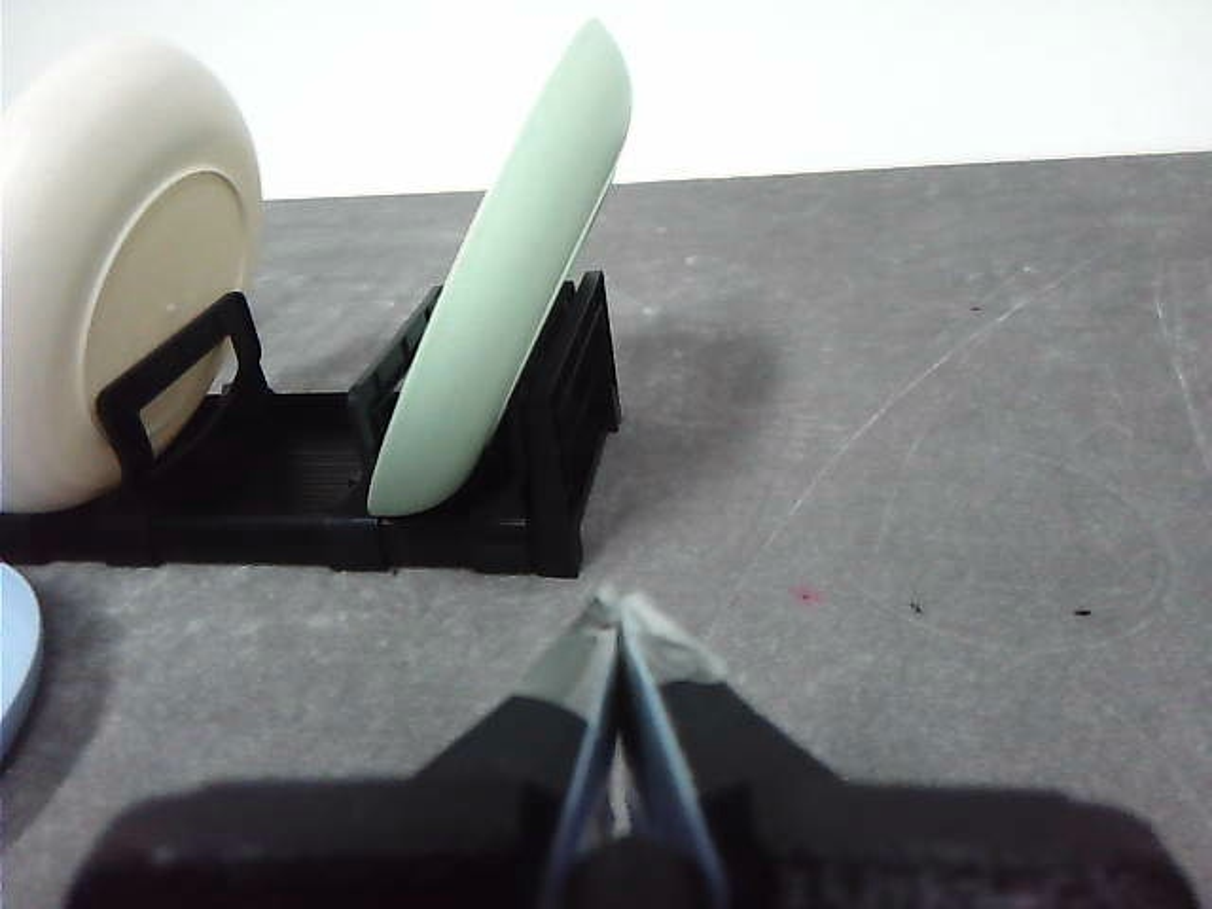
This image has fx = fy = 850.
Q1. How long is the plate @ (533,222) in actual size? A rough figure will do.
A1. 17 centimetres

Q2. i need the depth for the plate @ (533,222)
A rough figure will do.
A2. 24 centimetres

